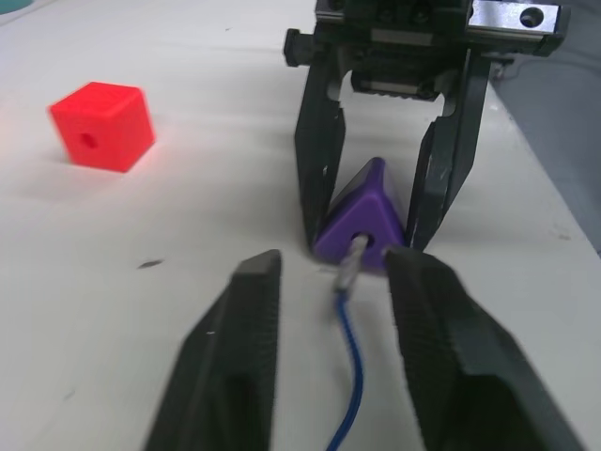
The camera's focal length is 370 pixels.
measured depth of the purple block at [362, 211] - 12 cm
shallower of the surface at [389, 250] and the surface at [331, 104] - the surface at [389, 250]
deeper object, the surface at [329, 38] vs the surface at [279, 301] - the surface at [329, 38]
more distant: the surface at [236, 285] or the surface at [332, 150] - the surface at [332, 150]
camera-to-surface at [314, 84] distance - 13 cm
the surface at [331, 104]–the purple block at [362, 211] distance - 4 cm
